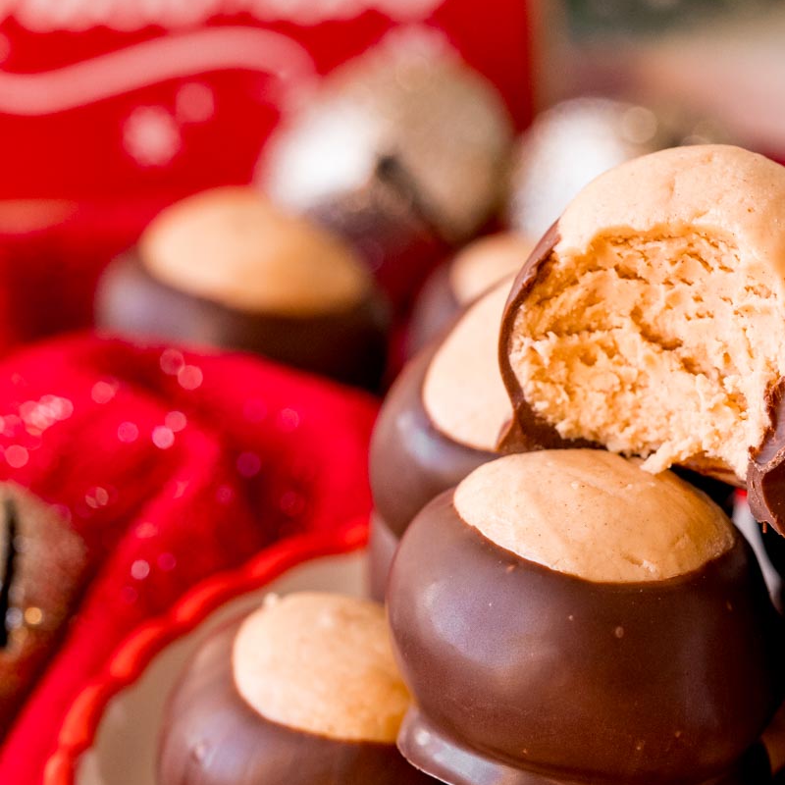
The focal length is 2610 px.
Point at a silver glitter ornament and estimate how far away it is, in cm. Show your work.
Position in the image: (394, 151)
Edges: (258, 169), (510, 136)
Span in the image = √((510 - 258)² + (169 - 136)²) = 254 px
Real span ≈ 3.4 cm
Distance = focal length · real span / span in the image = 2610 · 3.4 / 254 = 34.9 cm
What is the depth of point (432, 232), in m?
0.35
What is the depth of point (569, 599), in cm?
20.7
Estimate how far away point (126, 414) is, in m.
0.28
